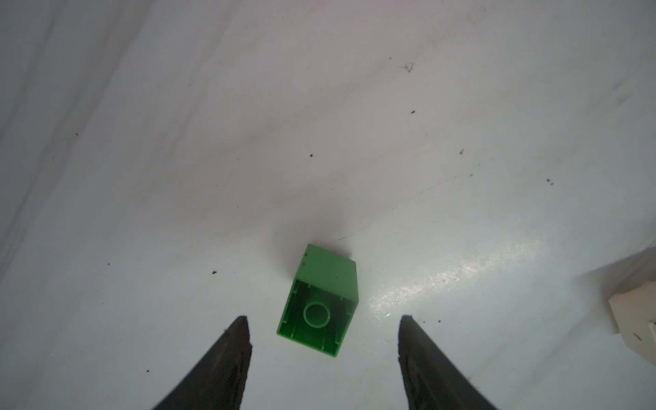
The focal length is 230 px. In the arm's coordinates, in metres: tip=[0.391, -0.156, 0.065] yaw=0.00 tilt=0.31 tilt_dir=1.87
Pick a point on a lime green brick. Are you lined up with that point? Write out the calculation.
Lime green brick: at (322, 301)
Spot straight below the gripper: (328, 302)
Error right in the picture ≈ -0.003 m
Error up in the picture ≈ 0.000 m
Picture right, in the arm's axes = (cos(yaw), sin(yaw)) = (cos(0.00), sin(0.00)) = (1.000, 0.000)
Picture up, in the arm's axes = (-sin(yaw), cos(yaw)) = (0.000, 1.000)
Move = error right × picture right + error up × picture up = -0.003 × (1.000, 0.000) + 0.000 × (0.000, 1.000) = (-0.003, 0.000) m
Goal = tip + move = (0.391, -0.156) + (-0.003, 0.000) = (0.388, -0.156) m
Distance to move = √((-0.003)² + 0.000²) = 0.003 m
Lined up (within 0.02 m)? 0.003 < 0.02, so yes
